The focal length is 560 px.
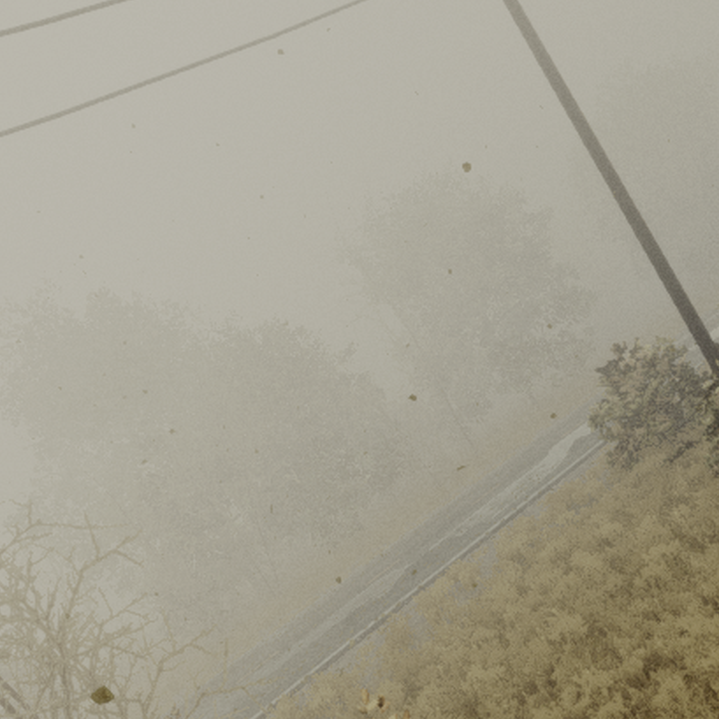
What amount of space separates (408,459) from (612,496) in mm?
18490

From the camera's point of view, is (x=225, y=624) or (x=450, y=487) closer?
(x=225, y=624)

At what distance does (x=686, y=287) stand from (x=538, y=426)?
3416cm

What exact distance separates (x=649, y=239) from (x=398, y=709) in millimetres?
10168

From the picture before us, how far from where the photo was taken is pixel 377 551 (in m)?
23.5

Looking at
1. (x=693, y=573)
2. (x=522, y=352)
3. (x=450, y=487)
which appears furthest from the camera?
(x=522, y=352)

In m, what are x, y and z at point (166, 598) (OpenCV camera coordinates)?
(-9.00, 11.28, 25.77)

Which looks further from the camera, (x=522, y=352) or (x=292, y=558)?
(x=292, y=558)

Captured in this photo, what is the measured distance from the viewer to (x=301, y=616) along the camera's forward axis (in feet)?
65.6

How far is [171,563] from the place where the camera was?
26839 mm

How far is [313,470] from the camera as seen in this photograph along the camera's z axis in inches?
1095

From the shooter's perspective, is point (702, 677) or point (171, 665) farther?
point (171, 665)

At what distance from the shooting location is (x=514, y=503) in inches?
687

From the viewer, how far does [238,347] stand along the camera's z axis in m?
28.4

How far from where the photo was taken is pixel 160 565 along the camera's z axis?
24.3 metres

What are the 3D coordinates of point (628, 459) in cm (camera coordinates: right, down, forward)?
(761, 288, 1508)

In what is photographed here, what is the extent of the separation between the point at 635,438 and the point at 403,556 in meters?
9.11

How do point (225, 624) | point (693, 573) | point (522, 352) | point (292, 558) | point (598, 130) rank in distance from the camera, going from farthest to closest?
point (598, 130) > point (292, 558) > point (522, 352) > point (225, 624) > point (693, 573)

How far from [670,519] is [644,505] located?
2.14ft

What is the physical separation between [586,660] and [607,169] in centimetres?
885
